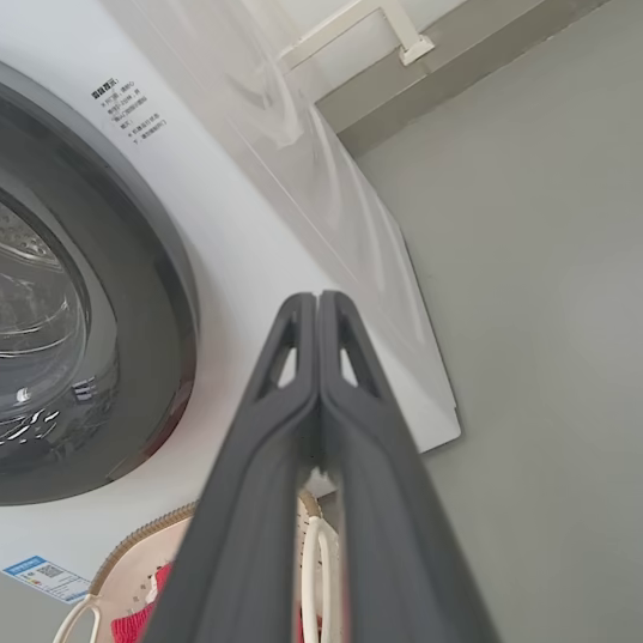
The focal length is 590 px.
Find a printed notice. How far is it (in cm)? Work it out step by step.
Position in the image: (127, 105)
Endpoints: (107, 81), (150, 135)
Size in the image = sqrt((150 - 107)**2 + (135 - 81)**2) = 69 px
Actual size ~ 4.5 cm
Depth = focal length * actual size / size in the image = 590 * 4.5 / 69 = 38.5 cm
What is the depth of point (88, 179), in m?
0.39
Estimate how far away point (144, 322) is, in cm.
47.0
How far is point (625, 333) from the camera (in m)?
0.59
